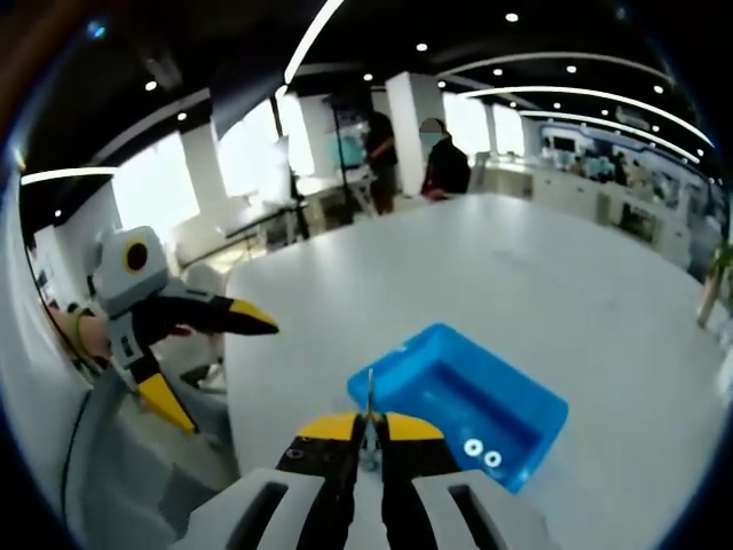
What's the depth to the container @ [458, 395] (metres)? 0.23
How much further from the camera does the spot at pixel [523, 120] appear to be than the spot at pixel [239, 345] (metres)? 3.51
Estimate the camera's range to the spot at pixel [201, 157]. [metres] 2.76
